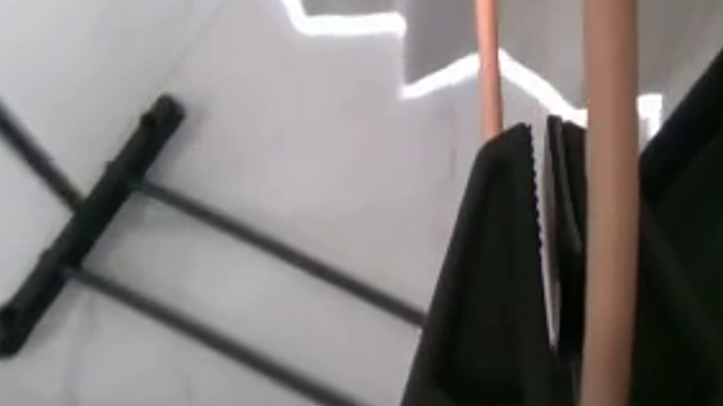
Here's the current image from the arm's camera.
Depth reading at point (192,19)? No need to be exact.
Looks like 51 inches.
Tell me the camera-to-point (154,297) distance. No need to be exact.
It's 45 inches away.
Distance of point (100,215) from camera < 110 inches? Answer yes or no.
yes
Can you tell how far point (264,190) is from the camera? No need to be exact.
Somewhere near 47 inches.
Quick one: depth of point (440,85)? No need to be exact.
Around 49 inches.
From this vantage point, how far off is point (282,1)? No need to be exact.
51 inches from the camera.
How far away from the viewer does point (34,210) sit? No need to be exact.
Close to 47 inches.
